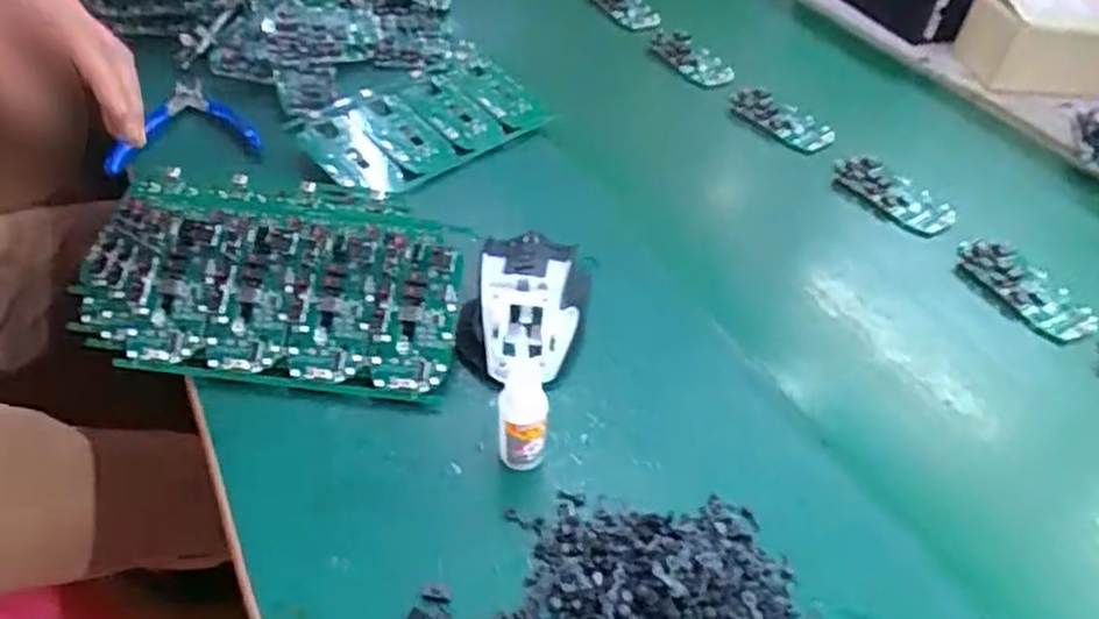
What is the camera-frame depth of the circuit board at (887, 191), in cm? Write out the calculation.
Edges: (837, 160), (948, 229)
True size across the line of sight ≈ 10.0 cm
Apparent size = √((948 − 837)² + (229 − 160)²) = 131 px
Focal length ≈ 800 px
Depth = focal length × true size ÷ apparent size = 800 × 10.0 ÷ 131 = 61.1 cm
